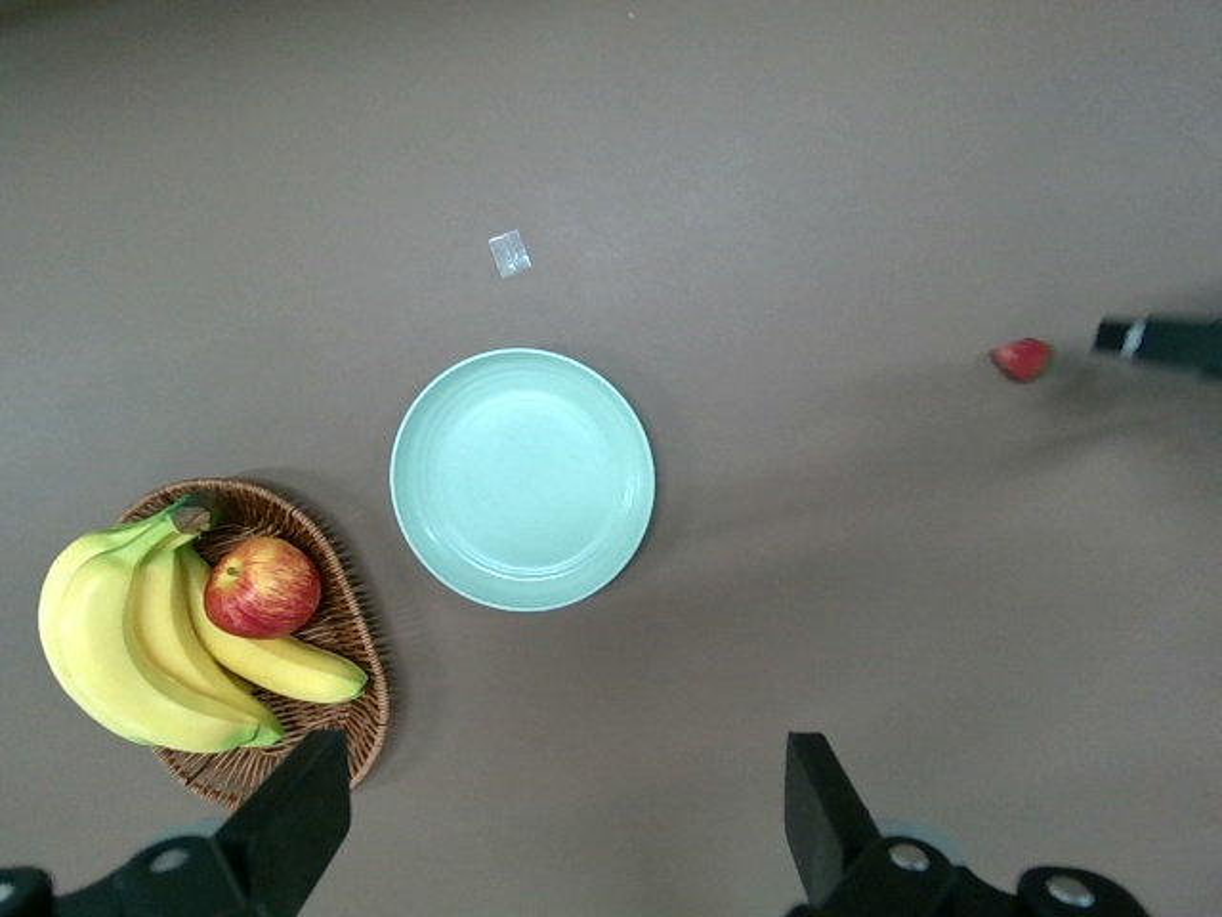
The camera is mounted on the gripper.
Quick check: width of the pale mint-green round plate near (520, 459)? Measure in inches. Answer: Just about 7.8 inches.
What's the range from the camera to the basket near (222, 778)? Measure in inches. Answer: Its depth is about 23.9 inches.
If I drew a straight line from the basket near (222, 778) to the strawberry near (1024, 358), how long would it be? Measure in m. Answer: That's roughly 0.711 meters.
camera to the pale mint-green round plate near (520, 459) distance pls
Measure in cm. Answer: The camera is 56.9 centimeters from the pale mint-green round plate near (520, 459).
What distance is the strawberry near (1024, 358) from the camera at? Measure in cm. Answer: It's roughly 53.5 centimeters from the lens.
